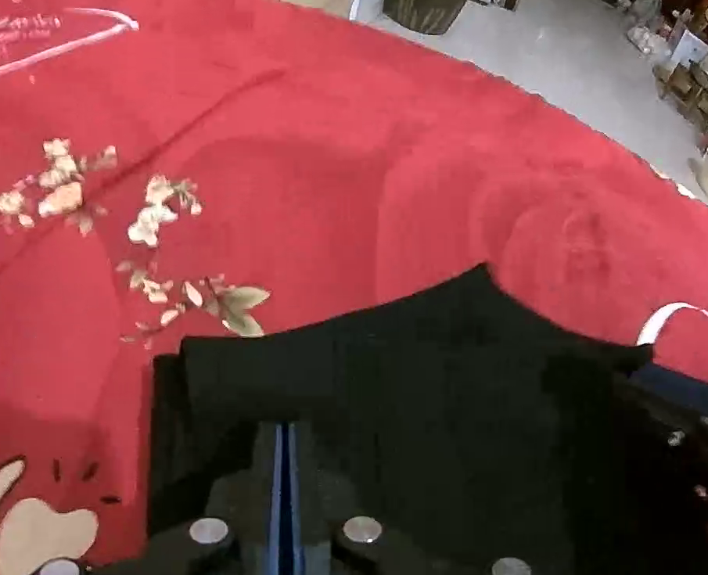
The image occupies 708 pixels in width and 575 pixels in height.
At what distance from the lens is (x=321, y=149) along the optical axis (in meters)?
0.222

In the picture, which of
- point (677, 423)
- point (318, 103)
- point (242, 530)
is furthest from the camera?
point (318, 103)

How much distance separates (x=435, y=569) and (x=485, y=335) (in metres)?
0.111

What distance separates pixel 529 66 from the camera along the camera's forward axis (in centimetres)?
179.1

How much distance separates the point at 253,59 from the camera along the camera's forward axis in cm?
26.9

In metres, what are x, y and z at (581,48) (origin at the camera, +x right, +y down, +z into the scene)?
(1.283, -1.284, 2.186)

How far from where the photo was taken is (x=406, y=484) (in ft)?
0.456

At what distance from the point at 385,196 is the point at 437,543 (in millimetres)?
144

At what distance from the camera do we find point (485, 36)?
186.9 cm

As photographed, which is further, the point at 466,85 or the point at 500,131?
the point at 466,85

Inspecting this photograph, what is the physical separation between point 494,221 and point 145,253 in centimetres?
15.6

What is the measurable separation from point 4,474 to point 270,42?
1.025 feet

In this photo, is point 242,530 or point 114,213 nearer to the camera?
point 242,530

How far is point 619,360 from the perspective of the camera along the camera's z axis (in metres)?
0.174

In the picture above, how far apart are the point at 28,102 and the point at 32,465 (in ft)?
0.649

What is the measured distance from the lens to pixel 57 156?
18.8cm

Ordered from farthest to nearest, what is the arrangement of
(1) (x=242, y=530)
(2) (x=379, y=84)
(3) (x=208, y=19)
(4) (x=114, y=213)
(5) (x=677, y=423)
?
(3) (x=208, y=19)
(2) (x=379, y=84)
(4) (x=114, y=213)
(5) (x=677, y=423)
(1) (x=242, y=530)

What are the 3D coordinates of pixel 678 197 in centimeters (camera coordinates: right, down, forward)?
(27.3, -7.6, 32.9)

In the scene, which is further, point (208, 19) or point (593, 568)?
point (208, 19)

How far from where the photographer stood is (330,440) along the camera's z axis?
0.140 m

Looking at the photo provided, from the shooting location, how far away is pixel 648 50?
2559 mm

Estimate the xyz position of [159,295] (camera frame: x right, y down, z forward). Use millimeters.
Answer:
(-69, 3, 163)

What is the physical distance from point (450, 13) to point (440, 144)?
173.6 centimetres
